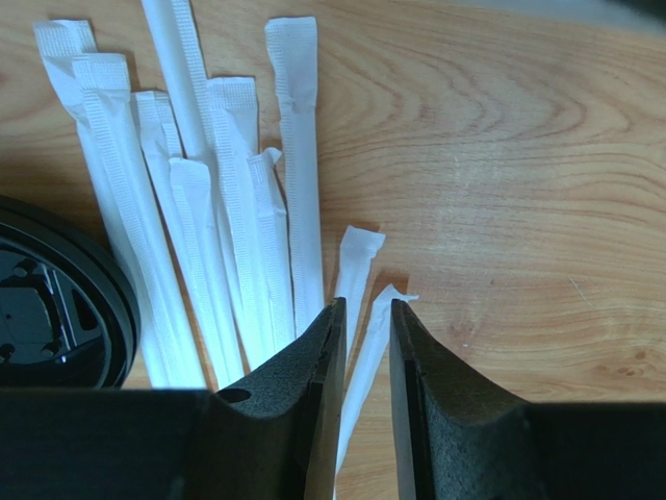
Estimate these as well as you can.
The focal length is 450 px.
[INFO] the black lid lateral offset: 5 inches to the left.
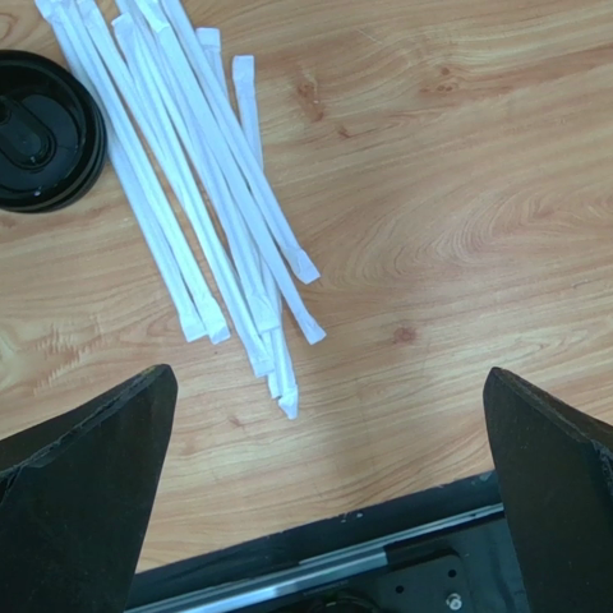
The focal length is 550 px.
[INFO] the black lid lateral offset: 8 inches to the left.
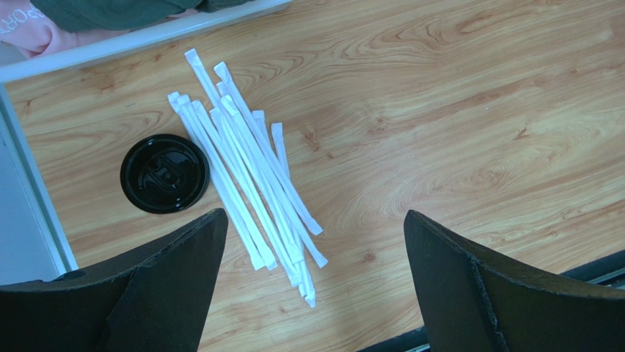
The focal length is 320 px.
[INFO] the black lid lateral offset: 7 inches to the left.
